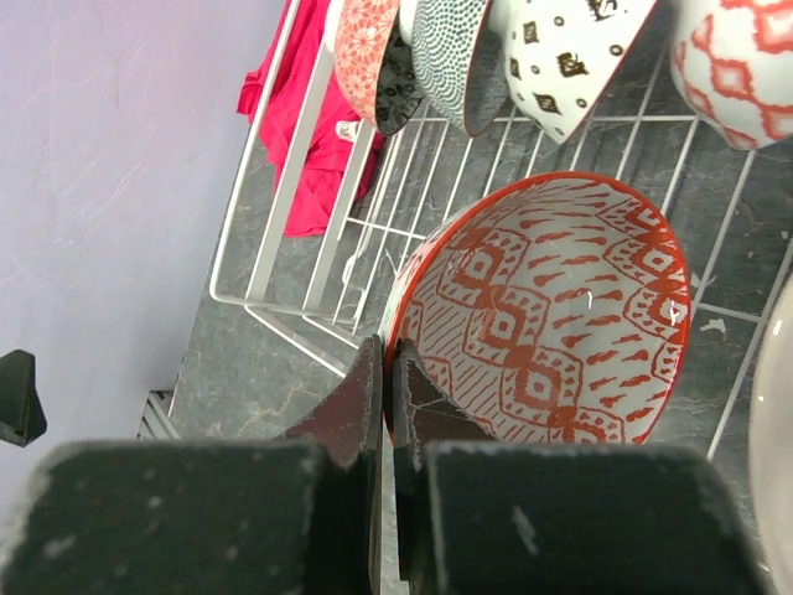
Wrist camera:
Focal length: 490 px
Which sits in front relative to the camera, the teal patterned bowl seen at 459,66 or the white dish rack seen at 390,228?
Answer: The teal patterned bowl
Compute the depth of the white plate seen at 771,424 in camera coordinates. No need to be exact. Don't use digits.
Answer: Six inches
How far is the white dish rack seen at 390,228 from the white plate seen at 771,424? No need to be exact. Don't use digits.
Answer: Twelve inches
